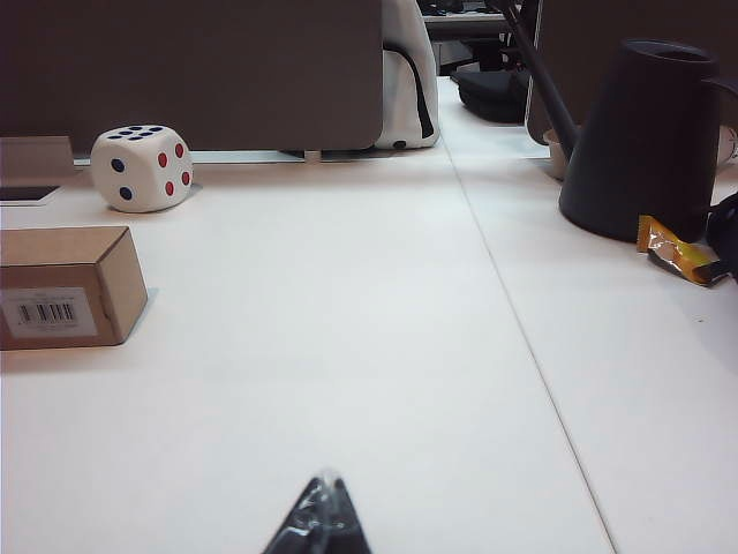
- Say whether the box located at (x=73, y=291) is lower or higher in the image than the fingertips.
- Higher.
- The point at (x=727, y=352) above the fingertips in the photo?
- Yes.
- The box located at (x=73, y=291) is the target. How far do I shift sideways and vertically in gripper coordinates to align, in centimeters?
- Left: 20 centimeters, down: 12 centimeters.
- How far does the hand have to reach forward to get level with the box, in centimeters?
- 23 centimeters.
